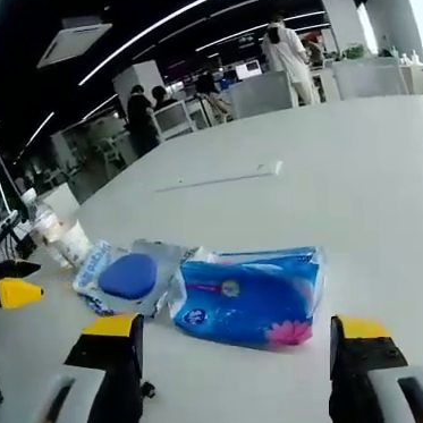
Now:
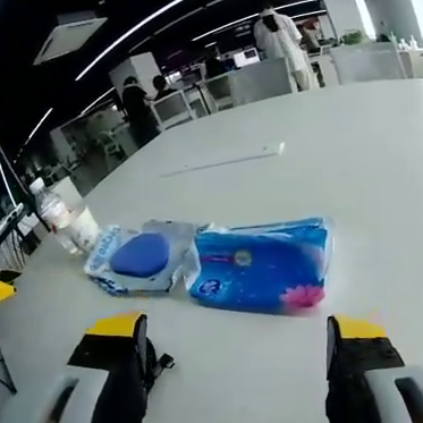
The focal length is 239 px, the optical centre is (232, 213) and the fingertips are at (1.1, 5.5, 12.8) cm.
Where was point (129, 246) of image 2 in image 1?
[118, 265]
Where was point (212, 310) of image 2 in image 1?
[197, 340]
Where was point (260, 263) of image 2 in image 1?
[248, 295]
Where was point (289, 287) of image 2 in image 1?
[276, 323]
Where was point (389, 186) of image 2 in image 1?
[387, 211]
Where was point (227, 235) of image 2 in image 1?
[213, 264]
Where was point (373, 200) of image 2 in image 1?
[370, 227]
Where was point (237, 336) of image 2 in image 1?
[221, 370]
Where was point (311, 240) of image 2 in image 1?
[301, 274]
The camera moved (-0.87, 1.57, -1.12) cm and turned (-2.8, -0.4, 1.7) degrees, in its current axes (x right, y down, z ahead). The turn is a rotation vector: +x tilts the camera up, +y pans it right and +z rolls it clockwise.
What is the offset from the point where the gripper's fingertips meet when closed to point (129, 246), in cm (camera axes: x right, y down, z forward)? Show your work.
Same point in image 1: (118, 265)
Lens distortion: too large to triangulate
Depth ≈ 32.9 cm
Right of the camera ≈ -15.2 cm
Down from the camera ≈ 5.0 cm
From the fingertips = (right, down, depth) - fingertips = (-15.2, 5.0, 32.9) - (1.1, 5.5, 12.8) = (-16.3, -0.5, 20.1) cm
Would the fingertips close on that exact spot? no
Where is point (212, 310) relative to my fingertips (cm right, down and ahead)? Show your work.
Same point in image 1: (197, 340)
Lens distortion: too large to triangulate
Depth ≈ 20.7 cm
Right of the camera ≈ -1.8 cm
Down from the camera ≈ 8.9 cm
From the fingertips = (right, down, depth) - fingertips = (-1.8, 8.9, 20.7) - (1.1, 5.5, 12.8) = (-2.9, 3.4, 7.9) cm
Would the fingertips close on that exact spot? no
